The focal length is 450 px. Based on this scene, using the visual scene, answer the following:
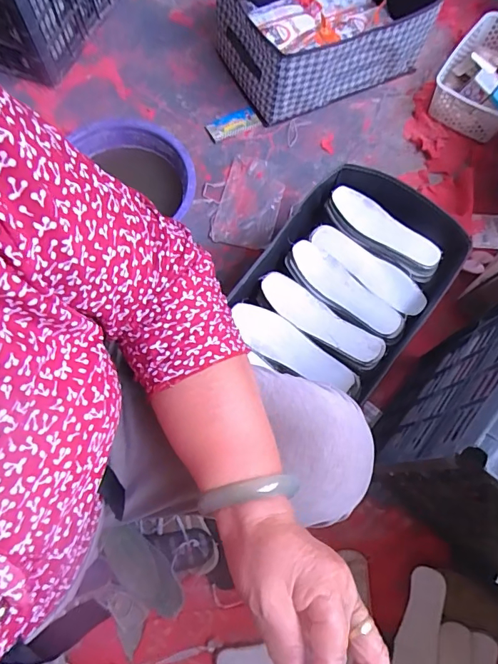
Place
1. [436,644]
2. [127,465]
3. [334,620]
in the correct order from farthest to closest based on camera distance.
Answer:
1. [436,644]
2. [127,465]
3. [334,620]

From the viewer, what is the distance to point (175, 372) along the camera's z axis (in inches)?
13.18

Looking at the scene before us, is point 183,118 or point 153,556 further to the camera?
point 183,118

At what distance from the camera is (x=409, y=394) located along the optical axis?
0.771 metres

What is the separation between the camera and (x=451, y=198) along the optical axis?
3.300 ft

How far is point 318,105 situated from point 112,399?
96.9 centimetres

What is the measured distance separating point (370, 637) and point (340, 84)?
1.069m

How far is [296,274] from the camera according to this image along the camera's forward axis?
77.3 centimetres

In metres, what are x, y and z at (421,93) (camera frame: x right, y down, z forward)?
(0.419, -0.578, 1.082)

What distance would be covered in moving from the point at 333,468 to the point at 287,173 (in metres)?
0.830

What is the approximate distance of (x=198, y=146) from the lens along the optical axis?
1.035 meters

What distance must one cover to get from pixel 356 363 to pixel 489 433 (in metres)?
0.346

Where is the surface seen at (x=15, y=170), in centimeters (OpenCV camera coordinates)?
(-11.3, -7.8, 21.6)

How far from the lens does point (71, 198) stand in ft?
0.843

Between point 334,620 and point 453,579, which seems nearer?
point 334,620

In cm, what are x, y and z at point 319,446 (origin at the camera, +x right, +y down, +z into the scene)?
(5.7, 9.2, 35.9)

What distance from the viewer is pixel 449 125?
41.67 inches

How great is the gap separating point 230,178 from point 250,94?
23.8 cm

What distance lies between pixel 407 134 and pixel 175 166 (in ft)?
1.819

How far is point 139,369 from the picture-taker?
1.159 feet

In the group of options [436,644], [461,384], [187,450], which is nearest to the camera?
[187,450]

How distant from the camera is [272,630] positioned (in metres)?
0.255
